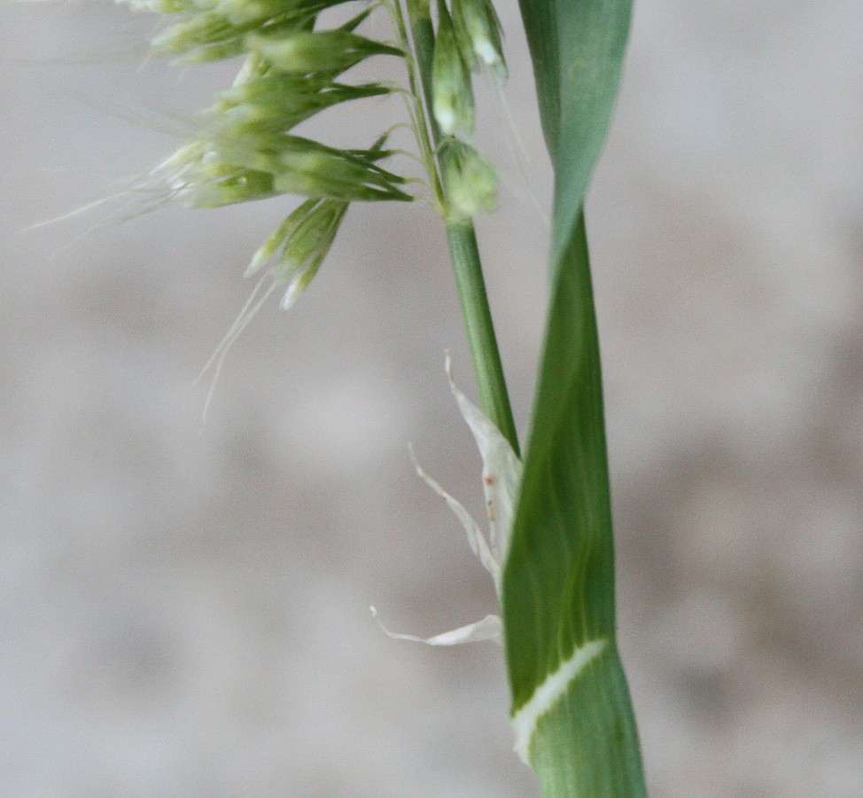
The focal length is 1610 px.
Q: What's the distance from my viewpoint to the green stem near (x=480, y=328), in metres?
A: 0.065
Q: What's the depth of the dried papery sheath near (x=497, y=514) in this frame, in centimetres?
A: 6.7
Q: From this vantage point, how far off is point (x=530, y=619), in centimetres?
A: 6.1
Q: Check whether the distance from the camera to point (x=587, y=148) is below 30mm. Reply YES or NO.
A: NO
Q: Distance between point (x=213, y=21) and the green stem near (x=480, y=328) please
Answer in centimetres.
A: 1.6
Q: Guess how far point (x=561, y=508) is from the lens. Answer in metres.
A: 0.061
